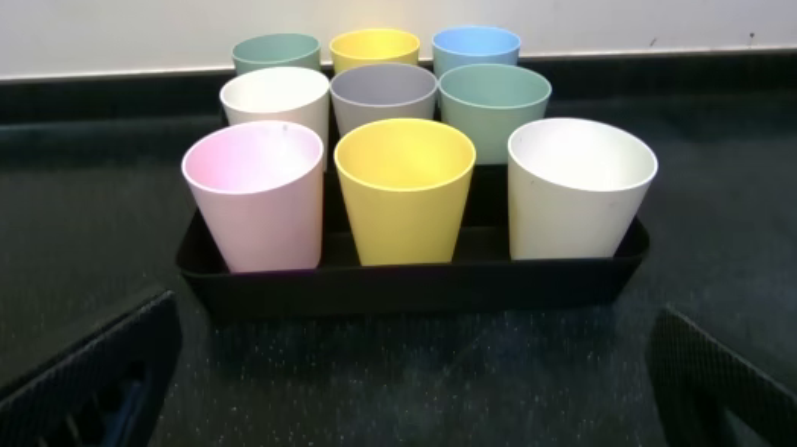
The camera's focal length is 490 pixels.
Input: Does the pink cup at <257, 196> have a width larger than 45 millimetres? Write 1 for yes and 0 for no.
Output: 1
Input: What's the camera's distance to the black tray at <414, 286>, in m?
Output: About 0.267 metres.
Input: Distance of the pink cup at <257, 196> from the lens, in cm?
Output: About 24.0 centimetres.
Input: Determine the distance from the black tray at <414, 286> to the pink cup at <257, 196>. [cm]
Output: About 9.6 centimetres.
